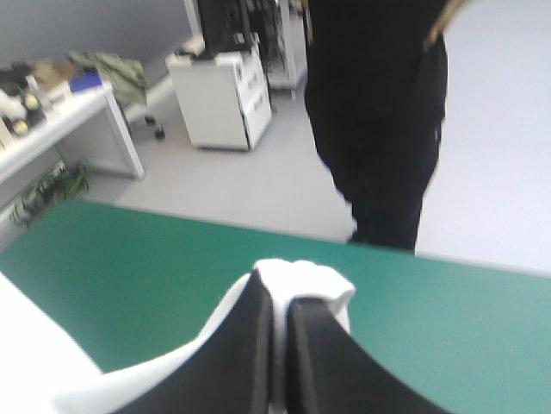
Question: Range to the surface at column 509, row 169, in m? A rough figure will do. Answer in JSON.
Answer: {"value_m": 2.1}

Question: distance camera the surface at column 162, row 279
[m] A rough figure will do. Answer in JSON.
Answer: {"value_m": 0.8}

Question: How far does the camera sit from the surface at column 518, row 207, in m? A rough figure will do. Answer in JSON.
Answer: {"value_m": 1.9}

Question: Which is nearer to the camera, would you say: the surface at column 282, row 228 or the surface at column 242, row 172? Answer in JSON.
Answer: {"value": "surface at column 282, row 228"}

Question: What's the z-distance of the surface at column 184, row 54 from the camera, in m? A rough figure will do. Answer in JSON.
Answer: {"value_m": 2.4}

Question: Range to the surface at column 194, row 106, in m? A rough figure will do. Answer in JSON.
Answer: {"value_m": 2.6}

